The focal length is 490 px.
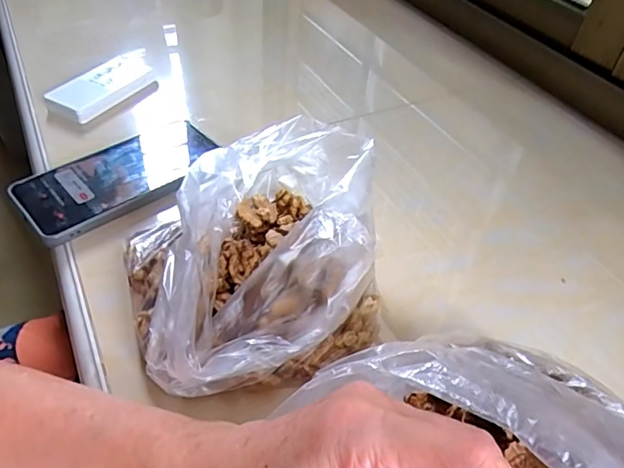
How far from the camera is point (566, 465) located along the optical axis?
6.04 inches

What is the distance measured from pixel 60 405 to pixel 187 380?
6.1 centimetres

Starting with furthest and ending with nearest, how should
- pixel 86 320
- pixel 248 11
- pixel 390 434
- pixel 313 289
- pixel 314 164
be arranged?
pixel 248 11 → pixel 314 164 → pixel 86 320 → pixel 313 289 → pixel 390 434

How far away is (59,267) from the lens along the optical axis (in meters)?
0.352

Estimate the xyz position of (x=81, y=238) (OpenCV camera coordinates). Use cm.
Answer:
(-17.1, 0.4, 36.5)

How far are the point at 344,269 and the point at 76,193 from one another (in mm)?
229

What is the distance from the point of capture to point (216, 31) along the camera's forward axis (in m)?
1.273

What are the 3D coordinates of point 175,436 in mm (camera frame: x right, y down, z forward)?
(-59, 87, 213)

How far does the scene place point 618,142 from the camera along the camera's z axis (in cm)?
53.4

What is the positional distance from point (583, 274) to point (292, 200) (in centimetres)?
23.0

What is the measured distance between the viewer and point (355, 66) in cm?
101.6

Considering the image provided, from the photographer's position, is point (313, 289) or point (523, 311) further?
point (523, 311)

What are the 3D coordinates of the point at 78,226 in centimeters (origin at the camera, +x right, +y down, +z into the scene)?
(-17.0, -0.5, 35.9)

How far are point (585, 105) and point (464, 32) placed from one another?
0.178 meters

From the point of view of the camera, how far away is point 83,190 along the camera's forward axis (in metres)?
0.387

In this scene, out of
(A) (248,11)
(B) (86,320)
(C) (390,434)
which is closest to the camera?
(C) (390,434)

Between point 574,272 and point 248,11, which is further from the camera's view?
point 248,11

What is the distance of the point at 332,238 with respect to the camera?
29.0cm

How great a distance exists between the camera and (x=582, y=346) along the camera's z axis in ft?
1.076

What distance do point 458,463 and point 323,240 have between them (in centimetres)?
15.4

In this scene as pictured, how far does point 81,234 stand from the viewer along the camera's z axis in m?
0.364

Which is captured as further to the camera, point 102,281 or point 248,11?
point 248,11

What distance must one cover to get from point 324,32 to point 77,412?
34.16 inches
